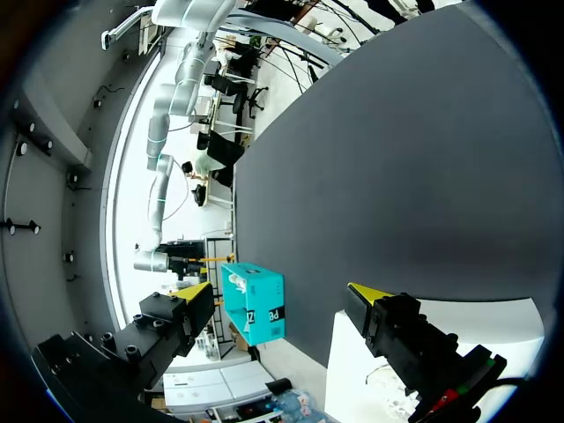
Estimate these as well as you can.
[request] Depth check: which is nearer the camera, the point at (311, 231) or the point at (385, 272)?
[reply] point at (385, 272)
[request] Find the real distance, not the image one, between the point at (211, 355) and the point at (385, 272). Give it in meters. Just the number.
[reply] 3.66
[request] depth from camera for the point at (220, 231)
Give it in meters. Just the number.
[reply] 3.33
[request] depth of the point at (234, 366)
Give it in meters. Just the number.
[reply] 2.54
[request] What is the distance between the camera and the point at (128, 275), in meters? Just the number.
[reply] 2.40
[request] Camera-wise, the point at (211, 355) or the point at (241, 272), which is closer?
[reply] point at (241, 272)
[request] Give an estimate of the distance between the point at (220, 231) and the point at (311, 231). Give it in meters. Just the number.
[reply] 3.02
